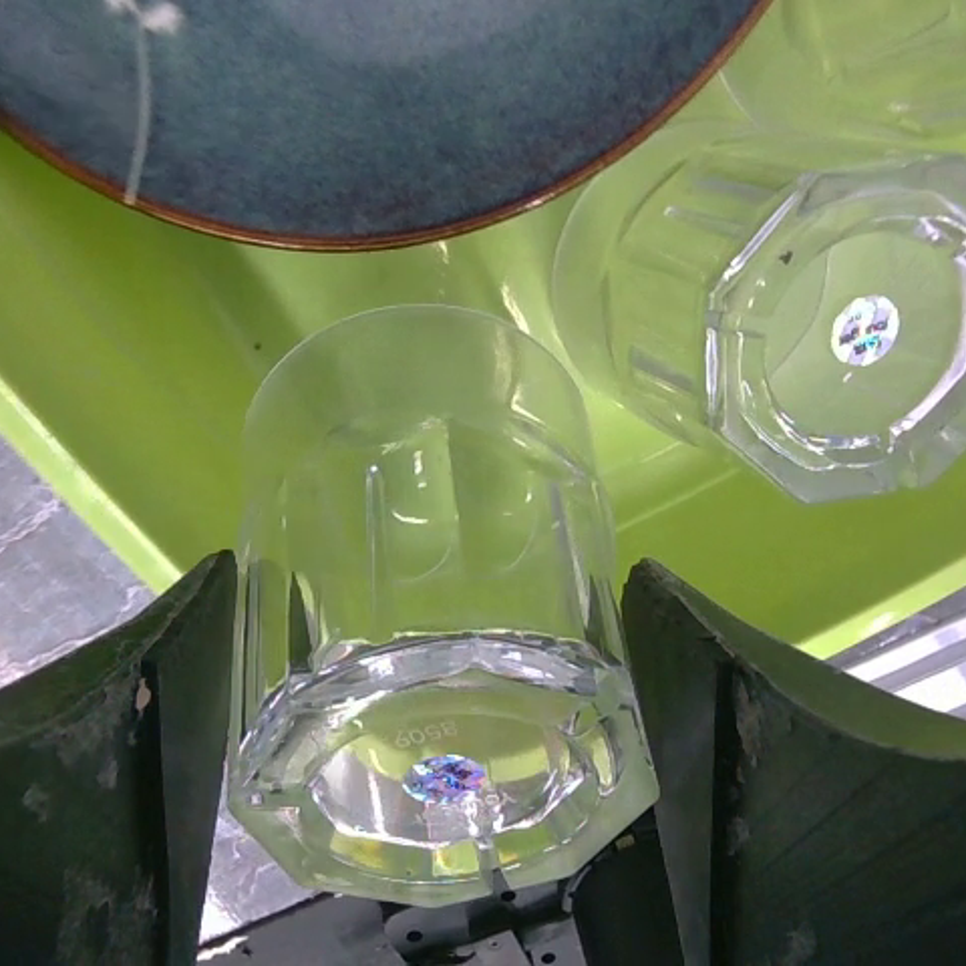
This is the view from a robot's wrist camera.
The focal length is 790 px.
**Question:** Find: distance between gripper tips and the green tray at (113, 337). (in centimetres) Reply in plain English.
**Answer:** Close to 9.0 cm.

**Question:** Find: distance between gripper tips and the dark blue plate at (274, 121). (in centimetres) Reply in plain English.
**Answer:** Close to 10.7 cm.

